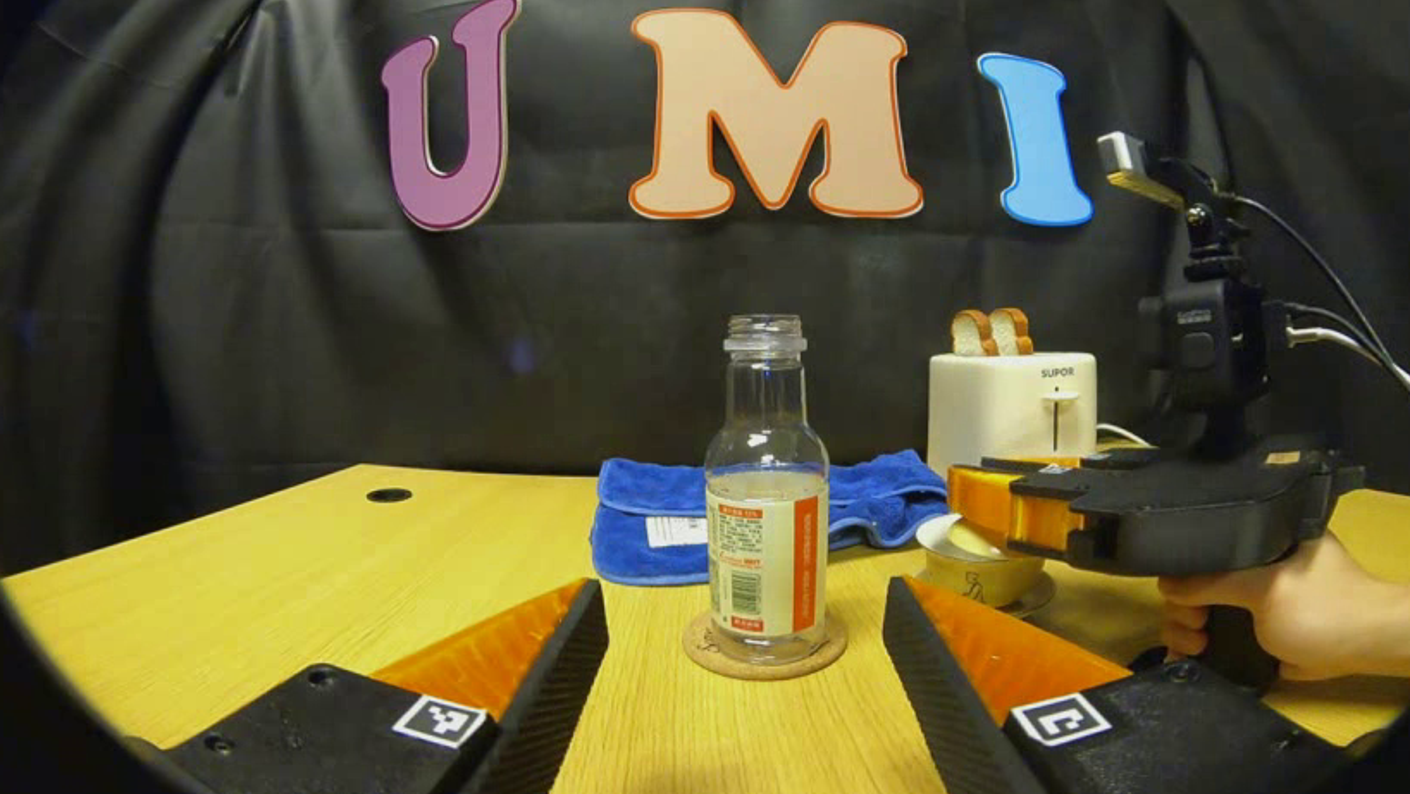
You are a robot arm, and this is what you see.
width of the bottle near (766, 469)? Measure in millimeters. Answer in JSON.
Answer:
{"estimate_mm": 59}
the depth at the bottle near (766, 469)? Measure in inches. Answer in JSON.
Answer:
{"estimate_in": 10.0}
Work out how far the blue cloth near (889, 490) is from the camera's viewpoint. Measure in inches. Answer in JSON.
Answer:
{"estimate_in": 18.2}
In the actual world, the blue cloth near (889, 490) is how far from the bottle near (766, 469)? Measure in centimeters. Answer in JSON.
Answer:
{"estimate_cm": 25.3}
